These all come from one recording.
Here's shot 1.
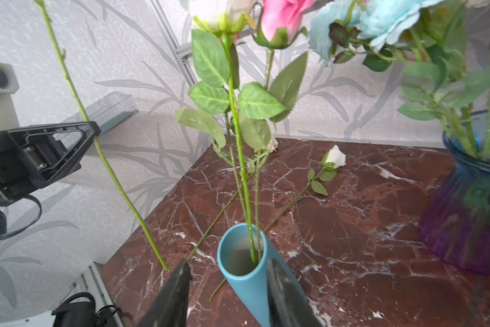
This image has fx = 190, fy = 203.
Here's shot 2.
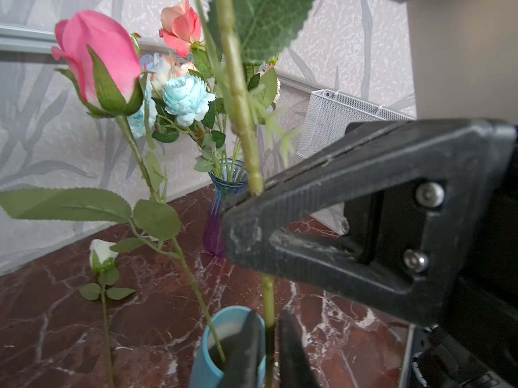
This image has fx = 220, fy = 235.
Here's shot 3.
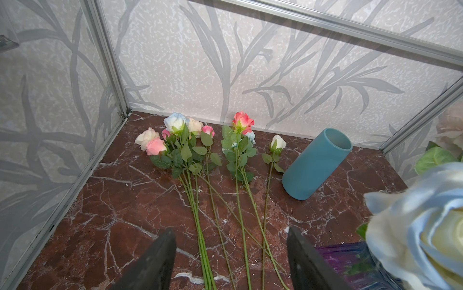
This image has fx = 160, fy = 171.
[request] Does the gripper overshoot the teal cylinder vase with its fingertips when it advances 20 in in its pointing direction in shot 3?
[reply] yes
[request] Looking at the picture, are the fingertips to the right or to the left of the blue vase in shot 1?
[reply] left
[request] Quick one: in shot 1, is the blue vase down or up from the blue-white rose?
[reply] down
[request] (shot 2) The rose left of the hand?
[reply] yes
